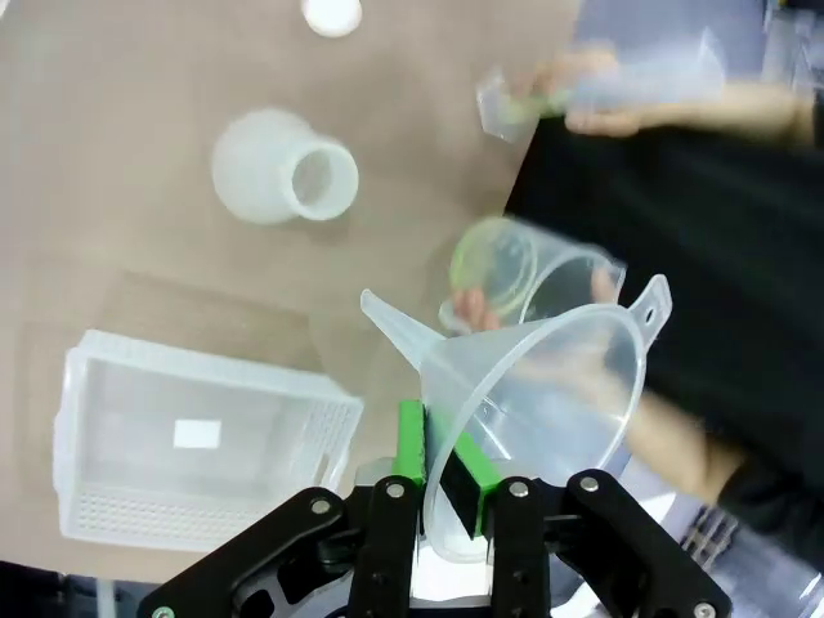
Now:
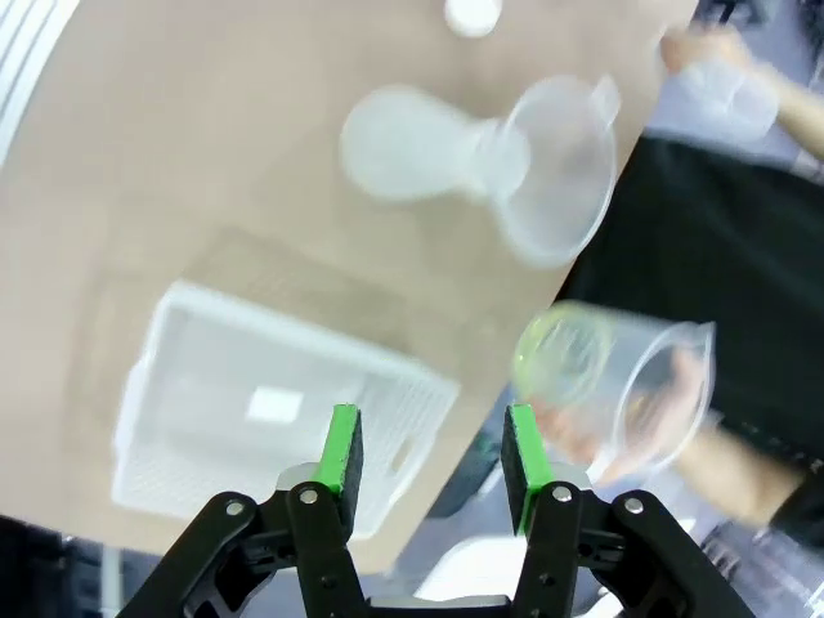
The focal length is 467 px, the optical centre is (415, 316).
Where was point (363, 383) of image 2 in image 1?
[277, 406]
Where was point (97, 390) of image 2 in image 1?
[36, 437]
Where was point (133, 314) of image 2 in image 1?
[54, 365]
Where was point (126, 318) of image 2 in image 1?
[49, 369]
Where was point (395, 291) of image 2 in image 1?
[294, 314]
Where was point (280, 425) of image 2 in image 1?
[205, 452]
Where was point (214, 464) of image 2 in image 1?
[152, 493]
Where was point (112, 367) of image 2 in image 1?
[45, 415]
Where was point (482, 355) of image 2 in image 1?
[397, 365]
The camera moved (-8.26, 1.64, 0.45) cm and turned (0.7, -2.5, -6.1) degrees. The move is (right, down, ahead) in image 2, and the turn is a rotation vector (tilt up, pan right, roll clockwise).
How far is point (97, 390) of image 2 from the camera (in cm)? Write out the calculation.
In image 1: (36, 437)
Lens distortion: too large to triangulate
Depth by eye ≈ 36.0 cm
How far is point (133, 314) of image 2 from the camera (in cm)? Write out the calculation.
In image 1: (54, 365)
Lens distortion: too large to triangulate
Depth by eye ≈ 35.5 cm
